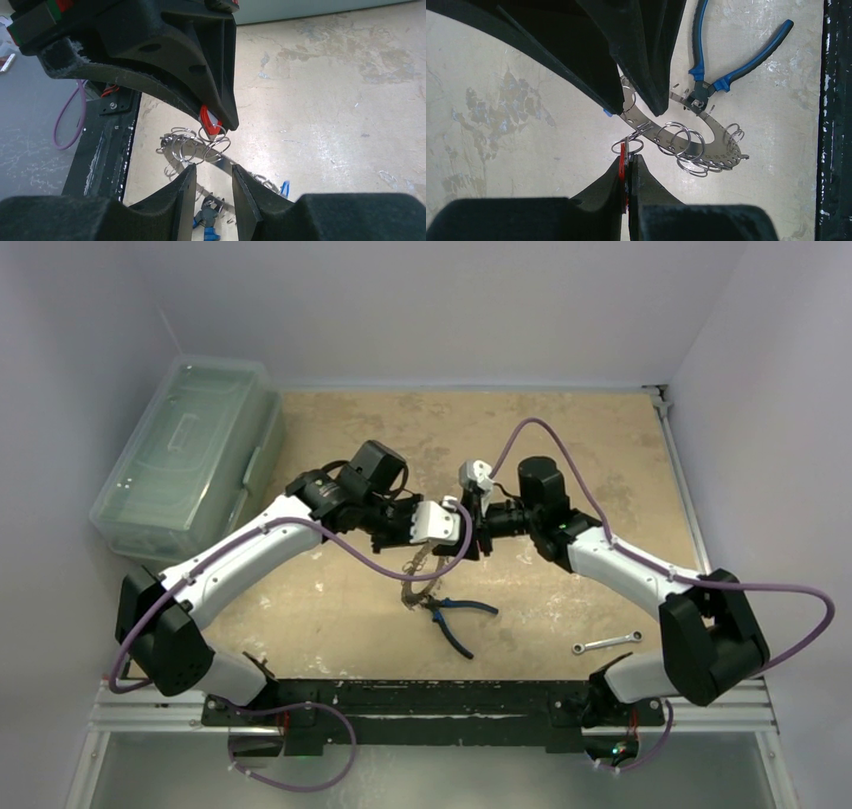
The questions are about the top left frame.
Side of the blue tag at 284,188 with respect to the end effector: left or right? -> Right
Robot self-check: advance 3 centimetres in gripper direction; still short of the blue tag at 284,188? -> Yes
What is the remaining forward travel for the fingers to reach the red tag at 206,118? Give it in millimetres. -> 11 millimetres
